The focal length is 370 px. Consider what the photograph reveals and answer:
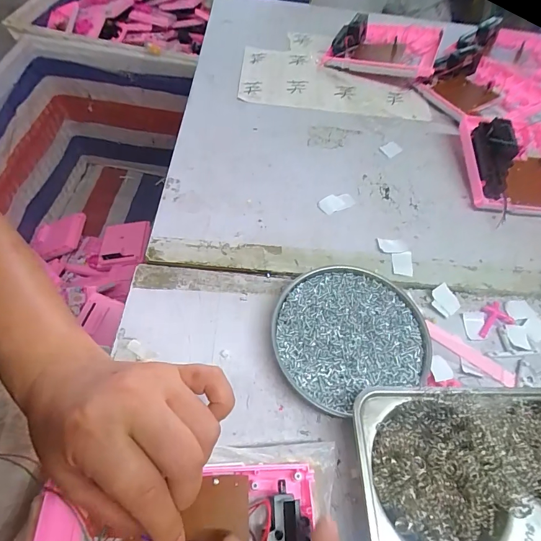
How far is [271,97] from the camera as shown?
0.514 metres

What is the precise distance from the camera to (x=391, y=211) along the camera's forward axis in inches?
16.74

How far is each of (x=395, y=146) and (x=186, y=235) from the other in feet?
0.983

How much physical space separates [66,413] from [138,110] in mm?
1110

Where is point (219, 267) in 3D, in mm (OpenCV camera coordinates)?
(-50, -3, 365)

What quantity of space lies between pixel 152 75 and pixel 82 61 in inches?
7.86

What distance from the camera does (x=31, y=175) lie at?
1.036 metres

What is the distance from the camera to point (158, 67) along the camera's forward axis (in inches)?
38.14

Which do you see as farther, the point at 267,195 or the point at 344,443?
the point at 267,195

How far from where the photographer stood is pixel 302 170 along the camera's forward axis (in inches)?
17.38

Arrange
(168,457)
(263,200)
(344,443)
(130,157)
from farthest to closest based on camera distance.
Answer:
(130,157) → (263,200) → (344,443) → (168,457)

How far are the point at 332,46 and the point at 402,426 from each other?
536 millimetres

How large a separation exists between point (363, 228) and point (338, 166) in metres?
0.098

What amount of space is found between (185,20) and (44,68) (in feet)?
1.674

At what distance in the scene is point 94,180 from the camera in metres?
1.287

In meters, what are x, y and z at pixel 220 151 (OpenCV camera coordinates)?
(-0.060, -0.144, 0.444)

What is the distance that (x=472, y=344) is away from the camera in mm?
345

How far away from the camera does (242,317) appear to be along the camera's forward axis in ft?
1.124

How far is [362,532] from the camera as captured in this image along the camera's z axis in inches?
10.17

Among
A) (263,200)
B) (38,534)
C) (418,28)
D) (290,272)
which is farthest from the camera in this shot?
(418,28)

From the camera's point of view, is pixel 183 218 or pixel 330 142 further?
pixel 330 142

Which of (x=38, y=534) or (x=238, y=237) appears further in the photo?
(x=238, y=237)

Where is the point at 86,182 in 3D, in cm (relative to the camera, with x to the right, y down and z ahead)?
(-63.3, -30.4, 127.3)
